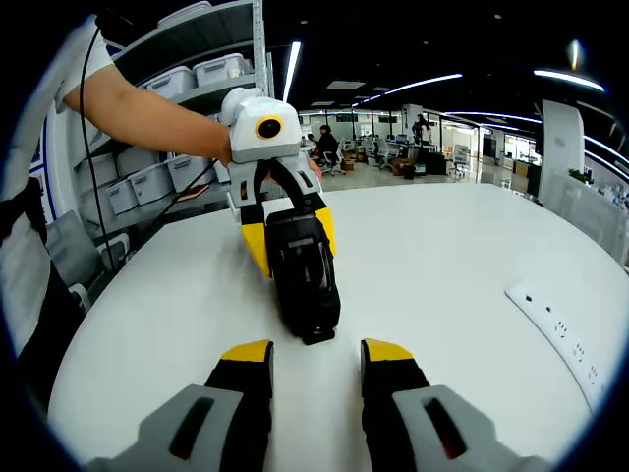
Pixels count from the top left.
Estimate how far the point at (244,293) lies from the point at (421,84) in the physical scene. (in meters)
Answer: 5.902 meters
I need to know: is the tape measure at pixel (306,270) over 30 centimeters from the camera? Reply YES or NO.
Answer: NO
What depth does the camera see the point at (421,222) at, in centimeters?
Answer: 32.0 centimeters.
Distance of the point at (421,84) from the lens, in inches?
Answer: The depth is 140.3 inches.
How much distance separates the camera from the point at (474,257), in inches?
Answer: Somewhere near 8.5 inches.
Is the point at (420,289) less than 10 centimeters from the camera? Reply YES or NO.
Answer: NO
